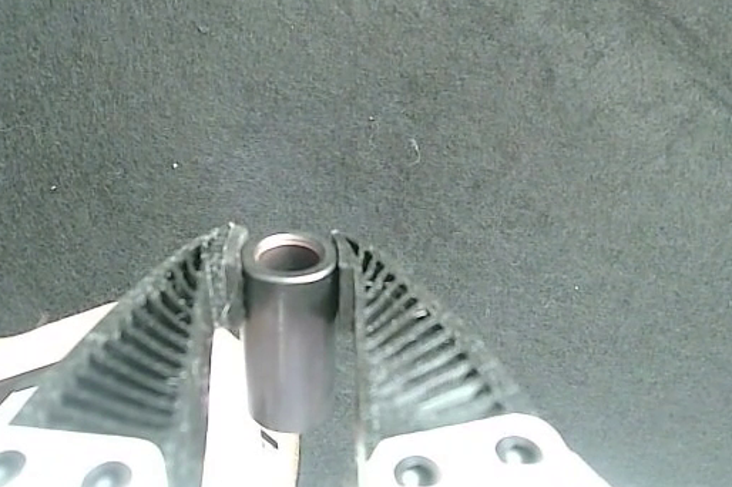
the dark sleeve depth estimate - 12.3 cm
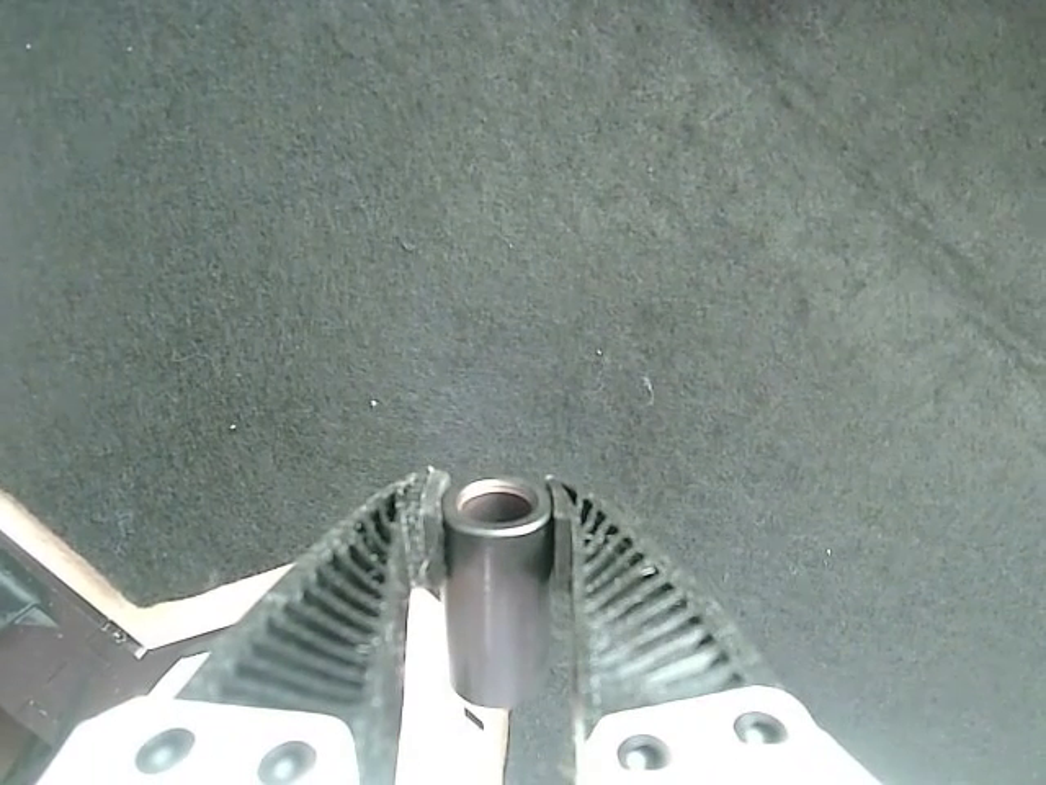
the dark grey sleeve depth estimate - 12.2 cm
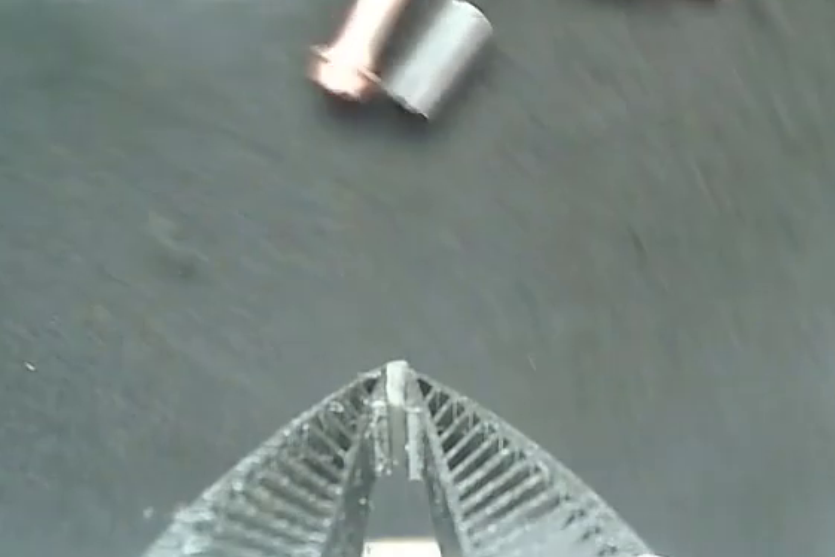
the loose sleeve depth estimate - 20.7 cm
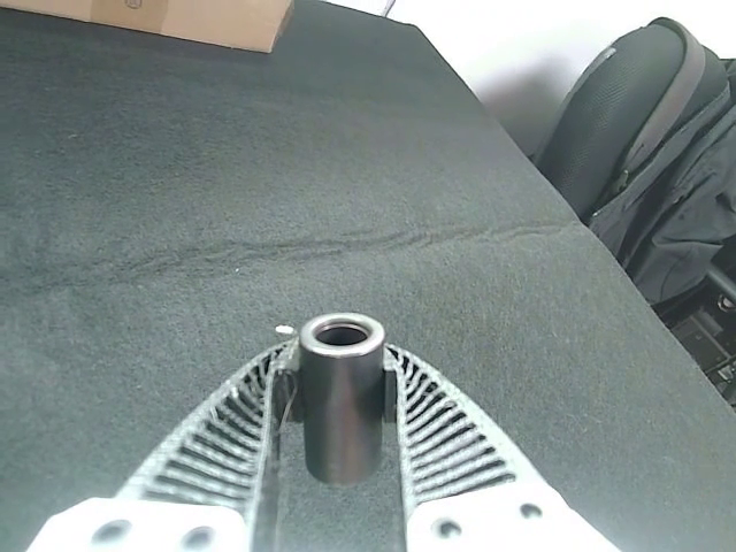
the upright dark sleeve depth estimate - 11.9 cm
